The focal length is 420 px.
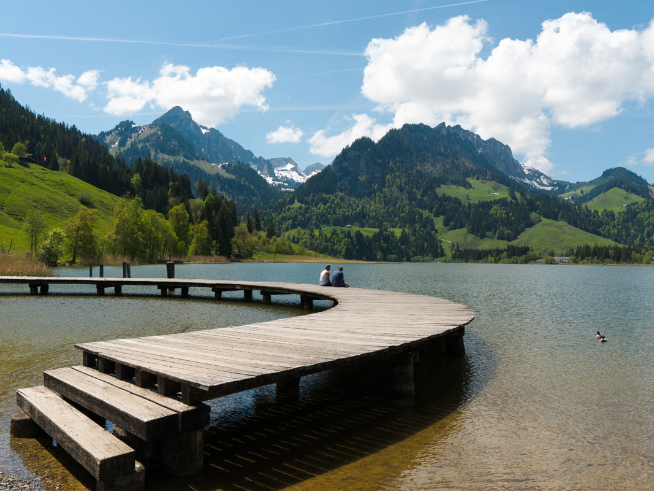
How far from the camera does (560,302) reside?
38114 mm

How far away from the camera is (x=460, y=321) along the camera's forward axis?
1509 centimetres

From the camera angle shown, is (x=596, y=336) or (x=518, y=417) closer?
(x=518, y=417)

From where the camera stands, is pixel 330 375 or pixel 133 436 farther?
pixel 330 375

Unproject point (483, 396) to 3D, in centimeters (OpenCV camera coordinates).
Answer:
(434, 420, 1162)

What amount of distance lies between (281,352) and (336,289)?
20116 mm

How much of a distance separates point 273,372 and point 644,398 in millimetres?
11040

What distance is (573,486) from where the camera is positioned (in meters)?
6.91

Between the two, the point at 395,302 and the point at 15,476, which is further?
the point at 395,302

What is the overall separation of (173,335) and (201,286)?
83.9ft

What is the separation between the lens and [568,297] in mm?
43294

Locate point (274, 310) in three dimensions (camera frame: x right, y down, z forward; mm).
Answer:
(-3559, 4465, 29151)

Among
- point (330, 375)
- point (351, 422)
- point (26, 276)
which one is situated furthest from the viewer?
point (26, 276)

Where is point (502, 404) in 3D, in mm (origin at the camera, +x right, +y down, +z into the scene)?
(4602, 4182, 10976)

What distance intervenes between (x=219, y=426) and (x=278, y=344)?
7.64 ft

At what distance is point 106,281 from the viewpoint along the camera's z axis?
37.5m

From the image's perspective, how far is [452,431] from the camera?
9.16 m

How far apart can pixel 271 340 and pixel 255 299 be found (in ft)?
83.3

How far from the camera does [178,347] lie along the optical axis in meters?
10.1

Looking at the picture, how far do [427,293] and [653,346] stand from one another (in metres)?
25.2

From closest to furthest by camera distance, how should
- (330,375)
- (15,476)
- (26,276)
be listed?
(15,476), (330,375), (26,276)

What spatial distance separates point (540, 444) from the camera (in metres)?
8.56

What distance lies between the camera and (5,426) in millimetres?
8931
